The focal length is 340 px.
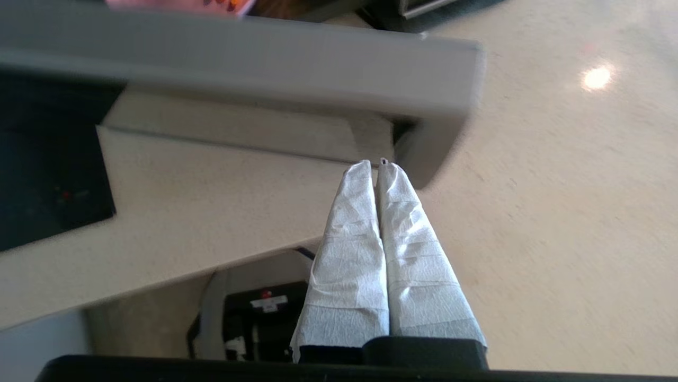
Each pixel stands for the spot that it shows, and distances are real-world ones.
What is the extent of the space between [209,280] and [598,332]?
486 mm

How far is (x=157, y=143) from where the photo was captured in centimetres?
45.7

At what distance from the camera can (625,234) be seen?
39.9 cm

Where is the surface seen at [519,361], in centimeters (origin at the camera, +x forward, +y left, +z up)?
(40.5, -21.5, -20.2)

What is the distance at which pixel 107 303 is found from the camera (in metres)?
0.47

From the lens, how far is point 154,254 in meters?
0.46

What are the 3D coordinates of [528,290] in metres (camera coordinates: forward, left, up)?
(0.408, -0.227, -0.118)

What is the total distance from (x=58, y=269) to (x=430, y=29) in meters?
0.60

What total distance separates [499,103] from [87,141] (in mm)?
550

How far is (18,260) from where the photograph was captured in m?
0.48

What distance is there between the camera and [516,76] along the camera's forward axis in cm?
40.8

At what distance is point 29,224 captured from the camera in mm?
481

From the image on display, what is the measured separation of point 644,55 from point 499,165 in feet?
0.70

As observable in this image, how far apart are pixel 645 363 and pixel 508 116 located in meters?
0.33

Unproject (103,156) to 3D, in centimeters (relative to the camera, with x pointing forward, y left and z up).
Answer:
(46.8, 33.0, 5.0)

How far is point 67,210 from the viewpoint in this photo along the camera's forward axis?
1.554ft

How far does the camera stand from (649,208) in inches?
15.62
